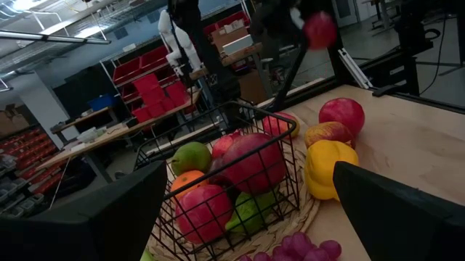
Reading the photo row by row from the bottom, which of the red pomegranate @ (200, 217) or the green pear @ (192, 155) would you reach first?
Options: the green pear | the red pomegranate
the red pomegranate

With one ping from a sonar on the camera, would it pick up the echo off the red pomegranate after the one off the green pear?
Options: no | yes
no

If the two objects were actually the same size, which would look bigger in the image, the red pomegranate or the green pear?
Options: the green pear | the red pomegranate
the red pomegranate

